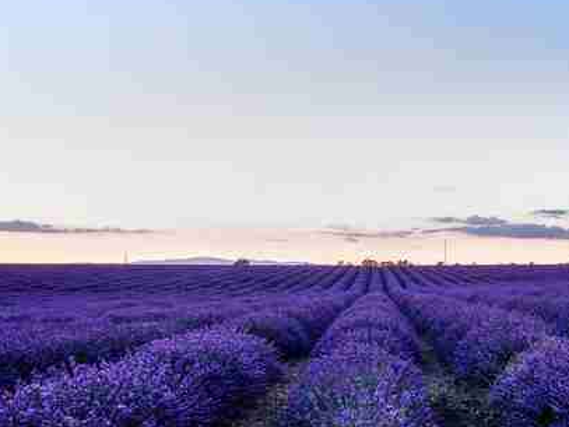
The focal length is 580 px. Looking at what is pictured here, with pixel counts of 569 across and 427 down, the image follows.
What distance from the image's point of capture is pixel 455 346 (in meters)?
9.01

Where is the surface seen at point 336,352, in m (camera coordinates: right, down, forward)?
(0.62, 1.67, 6.79)

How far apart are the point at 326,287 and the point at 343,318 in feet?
64.2

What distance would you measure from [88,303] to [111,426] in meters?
18.1

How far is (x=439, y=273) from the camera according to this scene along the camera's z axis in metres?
46.1

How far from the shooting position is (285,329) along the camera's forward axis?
417 inches

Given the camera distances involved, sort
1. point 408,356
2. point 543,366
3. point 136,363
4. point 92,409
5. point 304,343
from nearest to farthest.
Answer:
point 92,409 → point 543,366 → point 136,363 → point 408,356 → point 304,343

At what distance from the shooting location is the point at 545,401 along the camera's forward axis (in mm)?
4051

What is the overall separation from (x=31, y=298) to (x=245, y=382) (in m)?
19.9

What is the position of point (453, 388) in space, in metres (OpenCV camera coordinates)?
(2.15, 2.23, 6.97)

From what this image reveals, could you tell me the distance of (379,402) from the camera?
3900 mm

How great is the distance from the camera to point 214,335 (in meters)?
7.63

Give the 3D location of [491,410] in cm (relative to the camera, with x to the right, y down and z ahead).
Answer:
(211, 202, 552)

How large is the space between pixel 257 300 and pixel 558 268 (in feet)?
106

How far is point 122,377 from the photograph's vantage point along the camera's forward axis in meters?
4.51

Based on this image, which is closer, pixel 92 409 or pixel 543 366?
pixel 92 409

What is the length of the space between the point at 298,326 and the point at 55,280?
2825 centimetres

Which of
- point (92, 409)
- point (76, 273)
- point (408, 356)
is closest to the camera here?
point (92, 409)

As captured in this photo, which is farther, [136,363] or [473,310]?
[473,310]

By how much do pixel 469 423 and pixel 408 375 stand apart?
763 mm

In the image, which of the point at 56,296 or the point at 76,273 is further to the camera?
the point at 76,273

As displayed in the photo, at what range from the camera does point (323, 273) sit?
164 feet

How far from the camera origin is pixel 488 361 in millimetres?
6567
